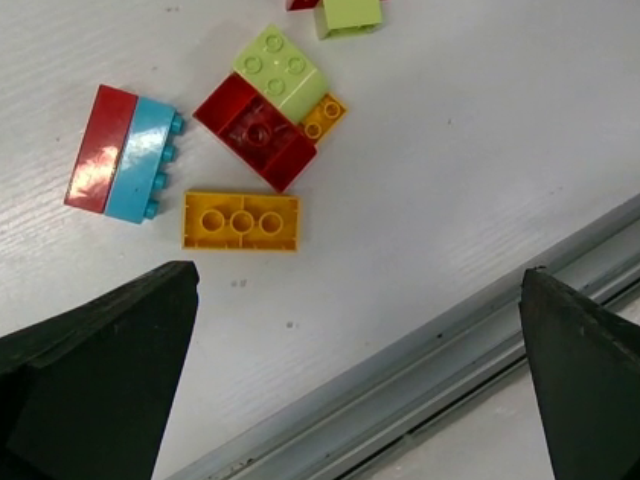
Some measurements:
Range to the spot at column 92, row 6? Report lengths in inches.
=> 13.0 inches
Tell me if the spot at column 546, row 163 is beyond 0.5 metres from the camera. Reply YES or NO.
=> NO
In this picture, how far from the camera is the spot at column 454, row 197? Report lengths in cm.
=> 38.2 centimetres
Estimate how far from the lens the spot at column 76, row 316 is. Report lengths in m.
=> 0.110 metres
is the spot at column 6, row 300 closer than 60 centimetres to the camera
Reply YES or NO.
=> YES
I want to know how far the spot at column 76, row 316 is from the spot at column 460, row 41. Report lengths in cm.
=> 32.3 centimetres
